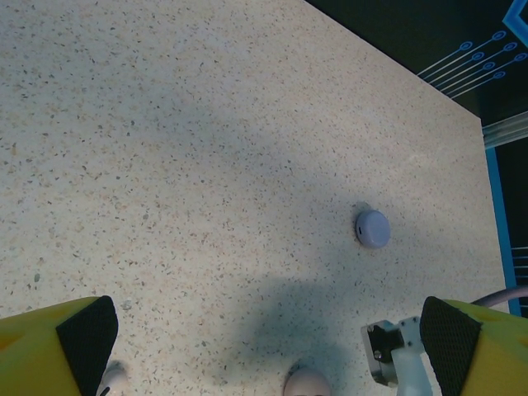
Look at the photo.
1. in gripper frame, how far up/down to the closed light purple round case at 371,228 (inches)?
5.4 in down
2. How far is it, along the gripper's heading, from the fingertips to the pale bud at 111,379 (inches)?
2.8 in
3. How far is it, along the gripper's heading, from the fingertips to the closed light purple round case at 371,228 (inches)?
10.4 in
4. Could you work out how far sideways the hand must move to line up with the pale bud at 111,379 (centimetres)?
11.0 cm left
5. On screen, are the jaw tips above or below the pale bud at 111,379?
Above
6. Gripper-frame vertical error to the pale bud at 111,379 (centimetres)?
14.3 cm down
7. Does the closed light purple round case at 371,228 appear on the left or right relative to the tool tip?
Right
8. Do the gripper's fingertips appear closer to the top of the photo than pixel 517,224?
No
